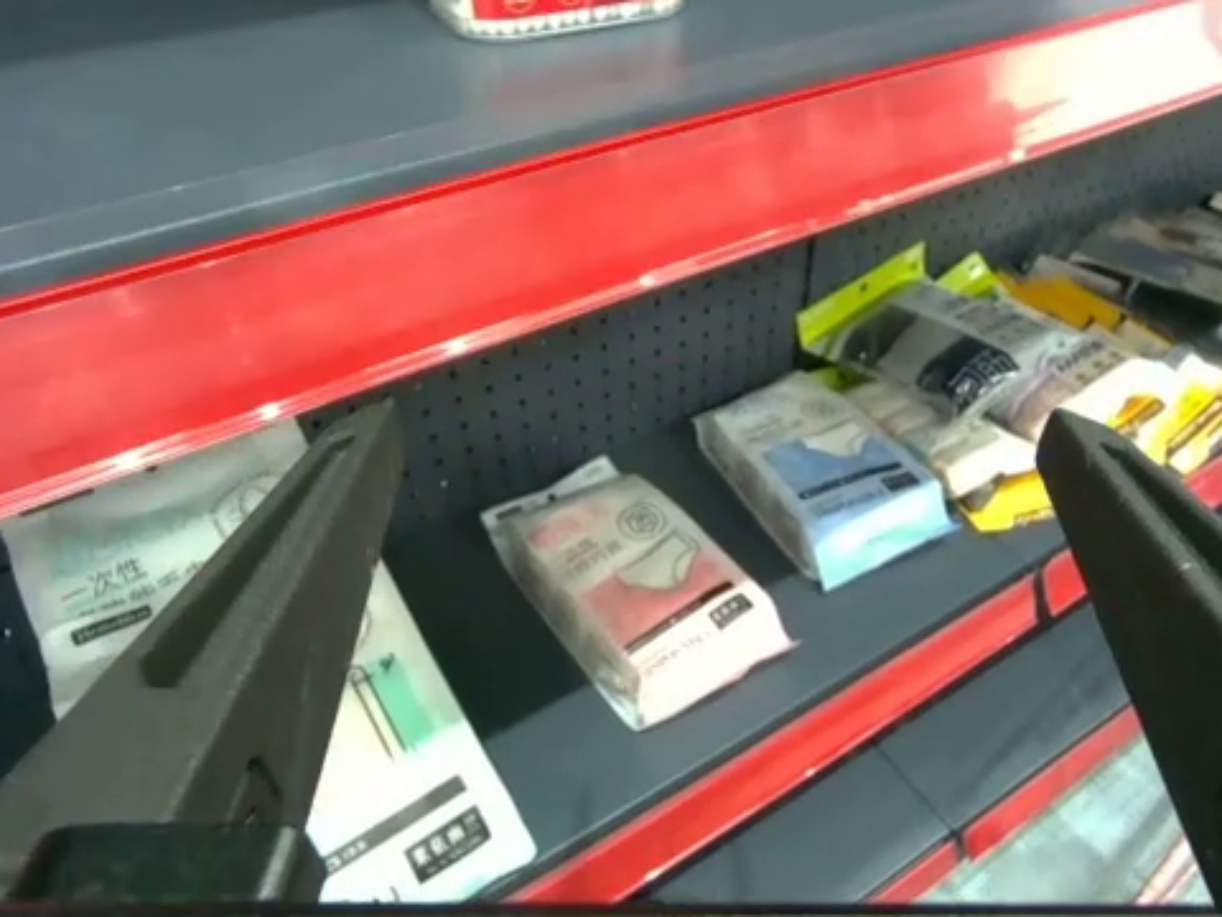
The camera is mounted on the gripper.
Tell me how far into the scene the pink flat packet seen at 642,599 sits, measured from the camera. Give it in centimetres. -> 58.1
If you measured straight from the pink flat packet seen at 642,599 to the pale blue packet seen at 831,485 with a ruler, what would you get, in centimetres? -> 17.6
Teleop here, how wide is the pink flat packet seen at 642,599 so I can set the jaws, in centimetres? -> 12.7
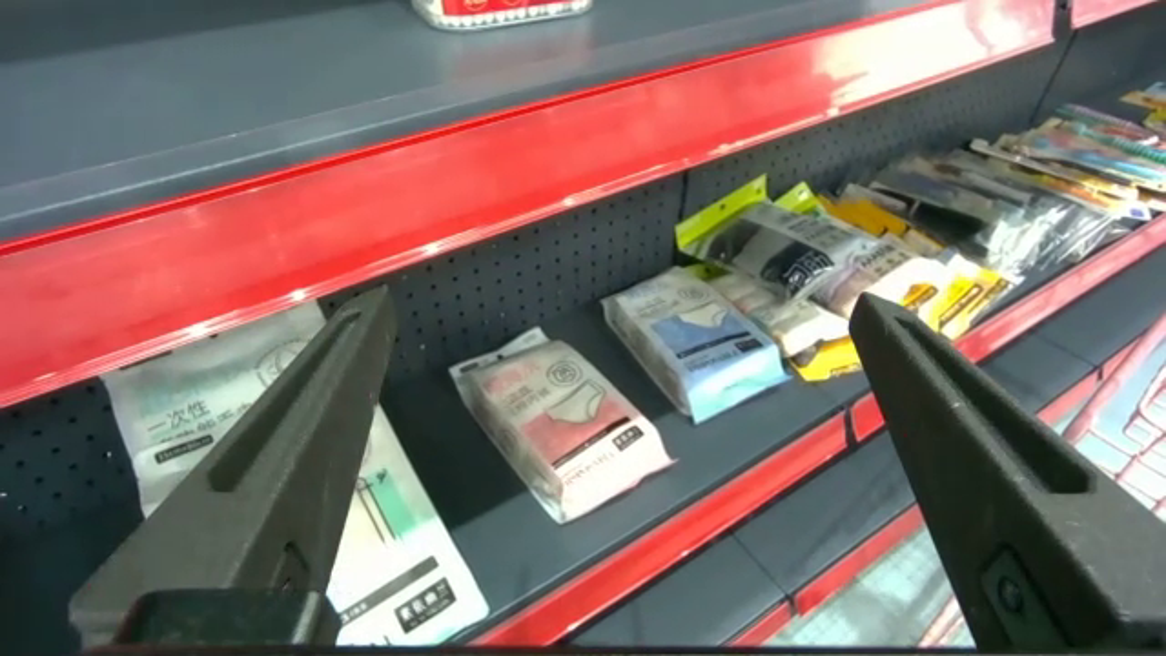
Tell me how far into the scene the flat bagged packs sits, measured from the camera. Give it in centimetres. -> 58.6
Teleop here, how wide is the flat bagged packs so I can set the jaws, in centimetres? -> 13.0
